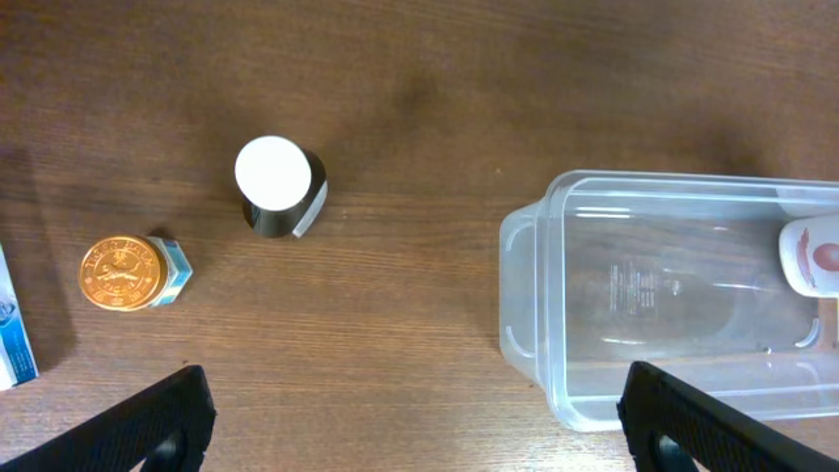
The width of the white cap at pixel (272,163) is 3.1 centimeters.
The gold-lidded jar is at a depth of 21.6 centimeters.
